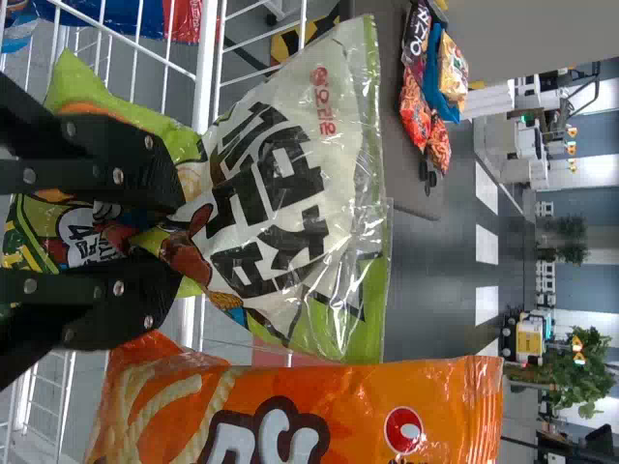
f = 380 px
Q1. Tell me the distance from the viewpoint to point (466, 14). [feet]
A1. 4.6ft

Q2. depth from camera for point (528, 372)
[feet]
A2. 19.6ft

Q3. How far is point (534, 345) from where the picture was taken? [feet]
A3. 19.7ft

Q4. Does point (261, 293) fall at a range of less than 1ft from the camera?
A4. yes

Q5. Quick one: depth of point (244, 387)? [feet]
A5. 0.6ft

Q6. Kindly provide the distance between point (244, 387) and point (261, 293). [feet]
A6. 0.2ft

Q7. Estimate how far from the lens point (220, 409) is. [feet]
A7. 0.6ft

